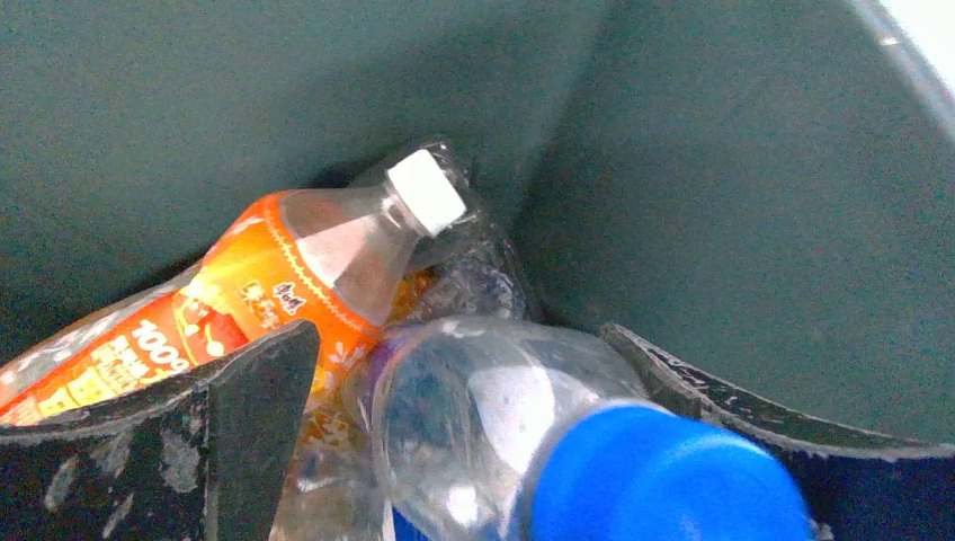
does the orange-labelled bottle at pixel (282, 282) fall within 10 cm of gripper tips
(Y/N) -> Y
